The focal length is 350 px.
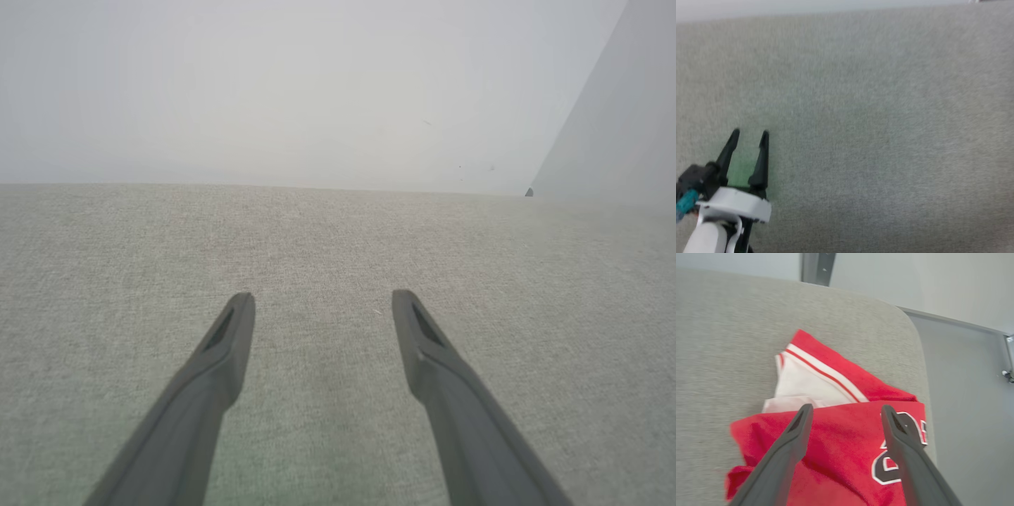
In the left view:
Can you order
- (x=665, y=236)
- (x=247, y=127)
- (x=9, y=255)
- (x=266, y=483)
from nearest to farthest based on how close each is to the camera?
1. (x=266, y=483)
2. (x=9, y=255)
3. (x=665, y=236)
4. (x=247, y=127)

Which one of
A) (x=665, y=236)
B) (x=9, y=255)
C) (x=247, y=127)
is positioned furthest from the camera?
(x=247, y=127)

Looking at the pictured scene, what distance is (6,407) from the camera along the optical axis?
13.3 cm

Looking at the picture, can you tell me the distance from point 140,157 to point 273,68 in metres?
0.217

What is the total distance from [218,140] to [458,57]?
357 mm

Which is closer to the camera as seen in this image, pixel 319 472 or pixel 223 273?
pixel 319 472

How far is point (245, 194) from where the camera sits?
0.987ft

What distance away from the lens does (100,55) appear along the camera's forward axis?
0.374 metres

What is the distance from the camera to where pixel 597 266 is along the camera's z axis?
273 mm

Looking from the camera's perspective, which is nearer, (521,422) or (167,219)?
(521,422)

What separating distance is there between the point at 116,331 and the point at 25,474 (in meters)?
0.065

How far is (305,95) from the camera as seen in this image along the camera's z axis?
1.521ft

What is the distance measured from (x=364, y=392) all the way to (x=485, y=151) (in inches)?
21.60

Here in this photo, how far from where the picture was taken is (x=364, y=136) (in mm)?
523

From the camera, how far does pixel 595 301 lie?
23.6cm

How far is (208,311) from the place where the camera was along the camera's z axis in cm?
18.4

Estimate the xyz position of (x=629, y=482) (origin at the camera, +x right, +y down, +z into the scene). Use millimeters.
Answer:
(127, 100, 148)

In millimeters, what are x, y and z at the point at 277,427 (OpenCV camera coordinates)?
(-25, 72, 143)

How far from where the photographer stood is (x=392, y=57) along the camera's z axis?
0.459 m

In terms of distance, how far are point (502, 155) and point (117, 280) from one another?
0.616 m

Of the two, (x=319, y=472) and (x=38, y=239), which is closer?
(x=319, y=472)

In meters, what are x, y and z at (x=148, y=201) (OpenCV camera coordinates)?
(-0.152, -0.041, 0.269)

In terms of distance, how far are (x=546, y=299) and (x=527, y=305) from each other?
0.059 ft
